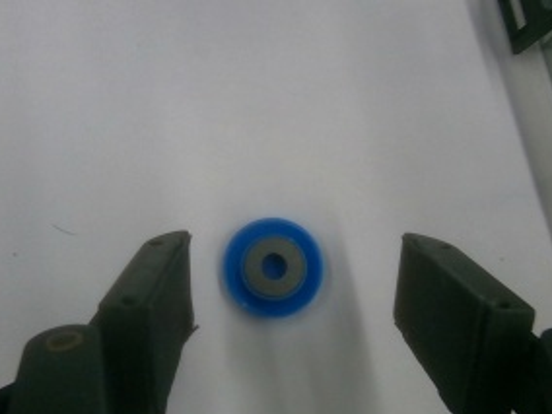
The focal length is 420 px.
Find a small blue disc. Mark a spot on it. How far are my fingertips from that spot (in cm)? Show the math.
Where the fingertips would meet: at (289, 258), depth ≈ 11.2 cm
Small blue disc: at (273, 263), depth ≈ 12.7 cm
Forward = object depth − fingertip depth = 12.7 − 11.2 = 1.5 cm
Right of the fingertips ≈ -0.4 cm
Down from the fingertips ≈ 0.3 cm
Straight-line distance = √(forward² + right² + down²) = √(1.5² + (-0.4)² + 0.3²) = 1.6 cm
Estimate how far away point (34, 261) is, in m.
0.130
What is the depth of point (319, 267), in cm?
12.6
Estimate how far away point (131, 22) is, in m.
0.145
